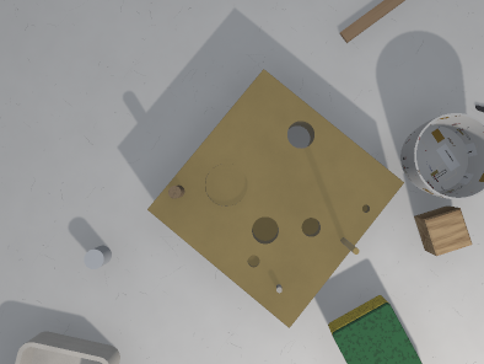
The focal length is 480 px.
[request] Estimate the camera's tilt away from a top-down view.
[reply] 3°
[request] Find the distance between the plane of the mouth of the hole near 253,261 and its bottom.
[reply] 0.2 inches
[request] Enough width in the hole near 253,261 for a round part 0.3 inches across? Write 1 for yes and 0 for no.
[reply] 1
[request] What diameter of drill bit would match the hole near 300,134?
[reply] 1.0 inches
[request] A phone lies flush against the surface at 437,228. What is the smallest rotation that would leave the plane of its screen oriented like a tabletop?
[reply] 0°
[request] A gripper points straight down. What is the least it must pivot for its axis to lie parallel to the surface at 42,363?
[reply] 90°
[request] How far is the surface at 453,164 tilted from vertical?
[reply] 90°
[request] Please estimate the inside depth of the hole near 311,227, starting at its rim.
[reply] 0.7 inches
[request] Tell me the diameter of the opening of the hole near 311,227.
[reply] 0.7 inches
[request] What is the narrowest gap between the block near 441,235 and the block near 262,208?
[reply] 1.5 inches
